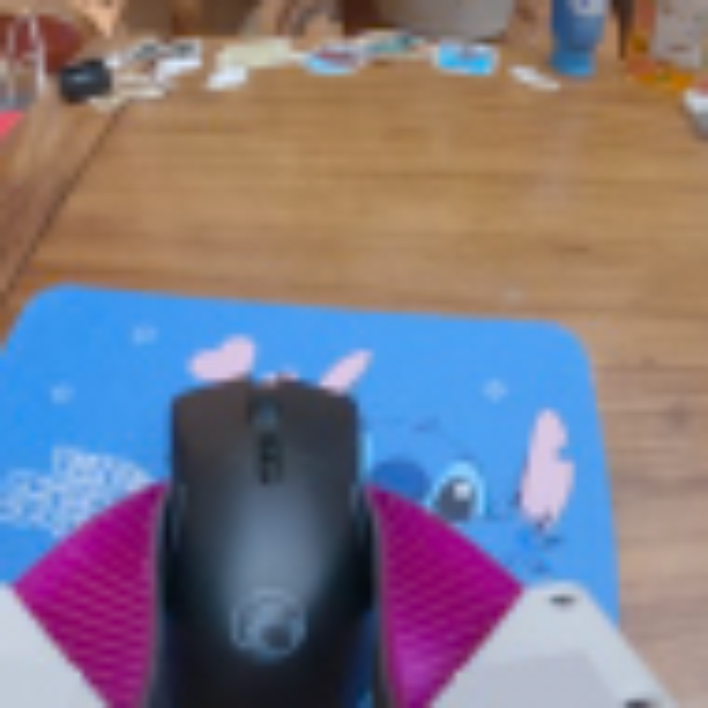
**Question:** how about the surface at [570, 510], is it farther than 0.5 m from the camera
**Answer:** no

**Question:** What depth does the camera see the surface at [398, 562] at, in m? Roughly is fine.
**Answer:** 0.12 m

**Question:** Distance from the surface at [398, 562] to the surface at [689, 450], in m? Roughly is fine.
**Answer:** 0.18 m

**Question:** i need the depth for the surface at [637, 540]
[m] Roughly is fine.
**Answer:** 0.22 m

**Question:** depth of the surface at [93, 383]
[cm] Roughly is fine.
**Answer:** 26 cm

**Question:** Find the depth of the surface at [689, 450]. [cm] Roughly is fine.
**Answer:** 25 cm

